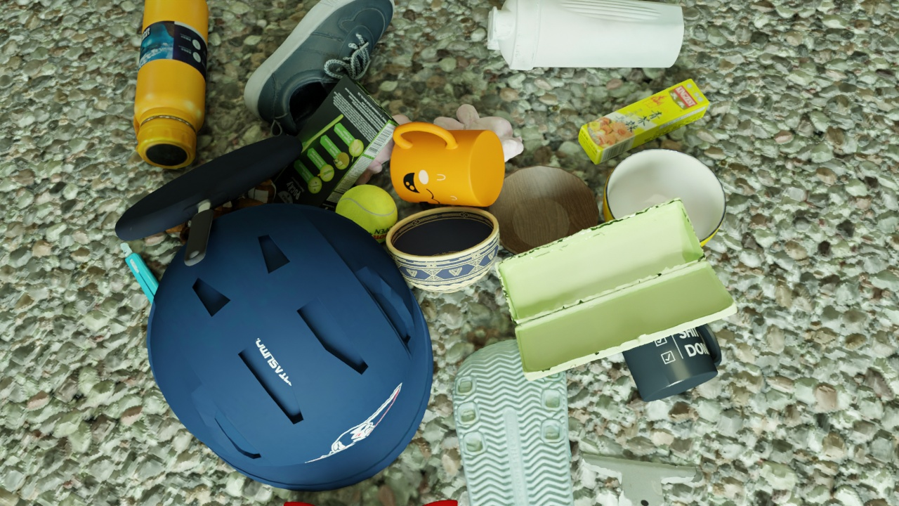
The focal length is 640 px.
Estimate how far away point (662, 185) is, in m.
0.630
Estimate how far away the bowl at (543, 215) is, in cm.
68.9
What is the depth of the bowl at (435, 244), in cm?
65.1
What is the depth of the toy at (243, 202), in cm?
69.2
